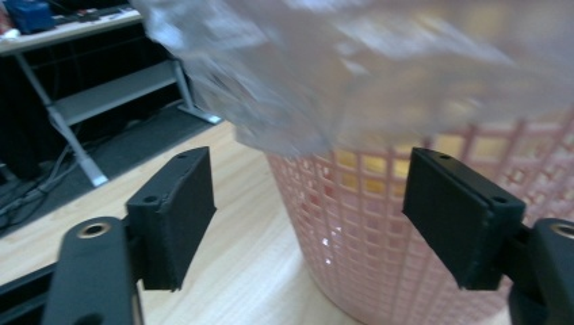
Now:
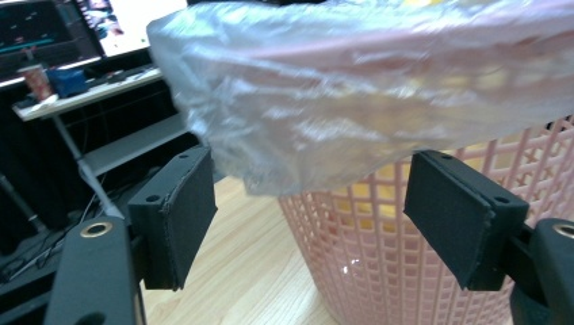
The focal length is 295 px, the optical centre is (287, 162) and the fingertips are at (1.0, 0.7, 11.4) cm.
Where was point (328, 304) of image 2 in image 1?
[312, 270]
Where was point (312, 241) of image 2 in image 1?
[300, 203]
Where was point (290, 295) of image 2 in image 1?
[269, 260]
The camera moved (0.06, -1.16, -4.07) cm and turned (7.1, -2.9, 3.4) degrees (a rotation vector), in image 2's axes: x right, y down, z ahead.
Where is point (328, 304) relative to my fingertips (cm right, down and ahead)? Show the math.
In image 1: (312, 270)
Lens distortion: small
Corrected for the turn = (312, 270) rotated by (-7.1, 2.9, -3.4) degrees = (337, 312)
Shift in x = 337 - 328 = 9 px, too small to triangulate
Depth by eye ≈ 26.6 cm
Right of the camera = (x - centre x) · depth / focal length = (328 - 287) · 26.6 / 295 = 3.7 cm
Down from the camera = (y - centre y) · depth / focal length = (304 - 162) · 26.6 / 295 = 12.8 cm
From the fingertips = (right, down, depth) - fingertips = (3.7, 12.8, 26.6) - (1.0, 0.7, 11.4) = (2.7, 12.1, 15.2) cm
If I closed now, would that point be between the fingertips? no
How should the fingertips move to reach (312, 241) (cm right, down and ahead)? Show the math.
In image 1: (300, 203)
Lens distortion: small
Corrected for the turn = (300, 203) rotated by (-7.1, 2.9, -3.4) degrees = (319, 240)
Shift in x = 319 - 312 = 7 px, too small to triangulate
Depth by eye ≈ 20.2 cm
Right of the camera = (x - centre x) · depth / focal length = (312 - 287) · 20.2 / 295 = 1.7 cm
Down from the camera = (y - centre y) · depth / focal length = (241 - 162) · 20.2 / 295 = 5.4 cm
From the fingertips = (right, down, depth) - fingertips = (1.7, 5.4, 20.2) - (1.0, 0.7, 11.4) = (0.7, 4.7, 8.8) cm
If I closed now, would that point be between the fingertips? no
